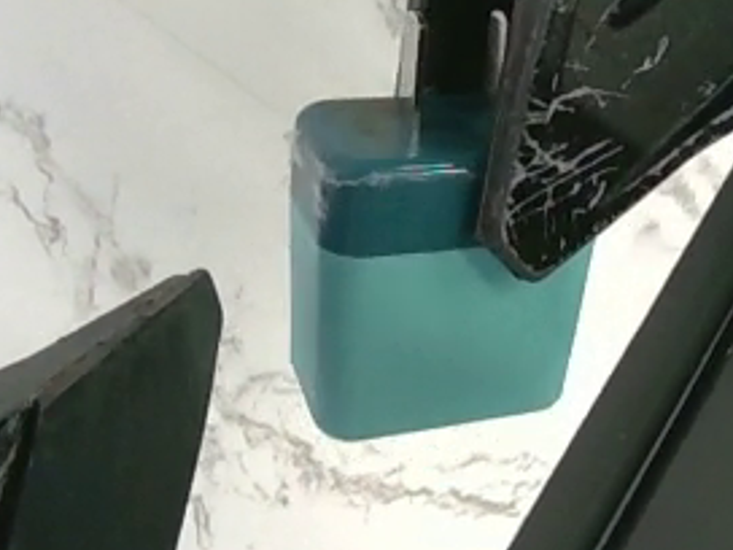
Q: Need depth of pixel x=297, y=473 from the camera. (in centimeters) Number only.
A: 38.6
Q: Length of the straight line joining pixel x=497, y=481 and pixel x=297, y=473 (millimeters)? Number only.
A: 73
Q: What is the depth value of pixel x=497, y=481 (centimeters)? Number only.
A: 39.6
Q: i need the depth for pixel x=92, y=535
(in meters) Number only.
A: 0.114
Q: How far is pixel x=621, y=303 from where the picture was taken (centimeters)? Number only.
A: 41.2
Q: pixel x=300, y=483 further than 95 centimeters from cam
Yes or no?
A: No
